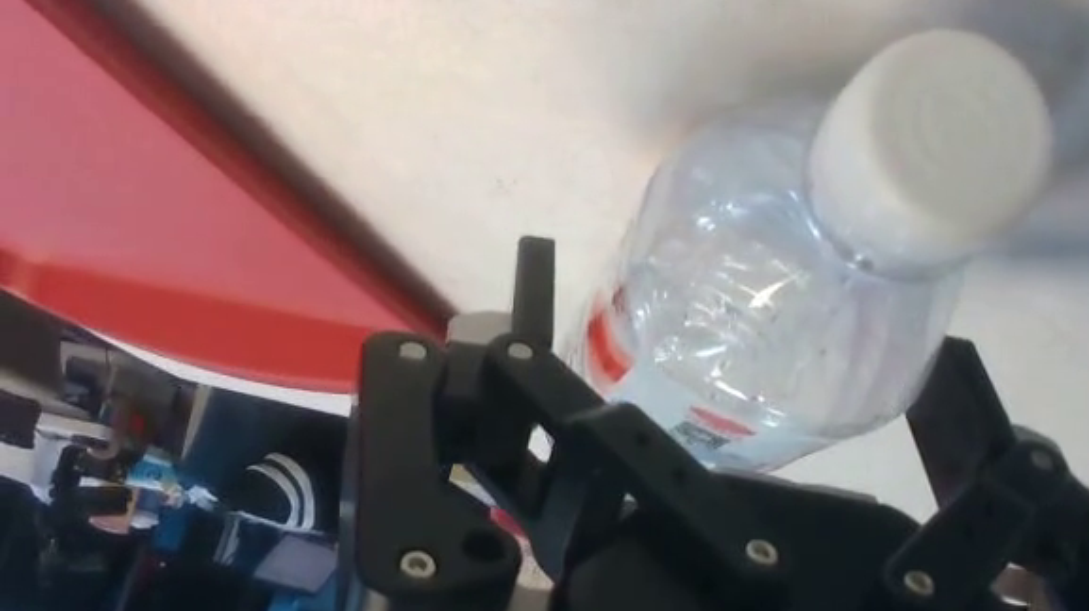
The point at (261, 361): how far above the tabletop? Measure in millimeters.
Its height is 24 millimetres.
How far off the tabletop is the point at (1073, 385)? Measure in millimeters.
It's 0 millimetres up.
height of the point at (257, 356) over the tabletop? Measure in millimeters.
Its height is 22 millimetres.
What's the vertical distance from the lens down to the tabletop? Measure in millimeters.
It's 117 millimetres up.
